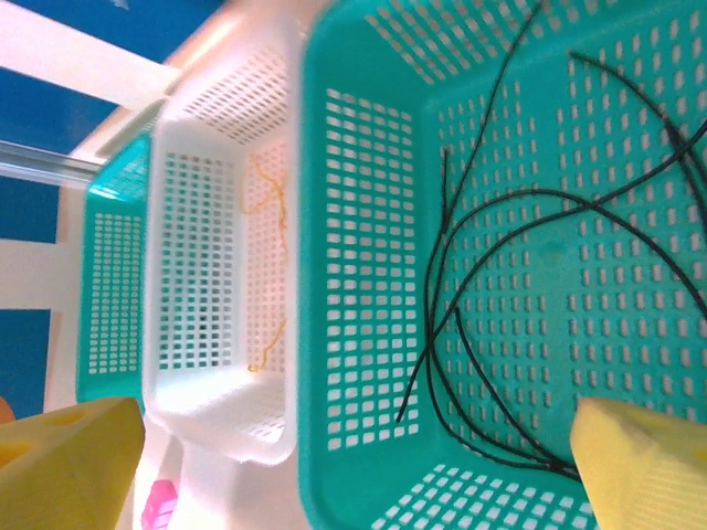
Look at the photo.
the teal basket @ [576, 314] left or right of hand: Right
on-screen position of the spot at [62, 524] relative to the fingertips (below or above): Below
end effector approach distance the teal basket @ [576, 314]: 15.5 cm
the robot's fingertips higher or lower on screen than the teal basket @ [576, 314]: Lower
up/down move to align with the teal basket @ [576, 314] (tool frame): Down: 7.3 cm
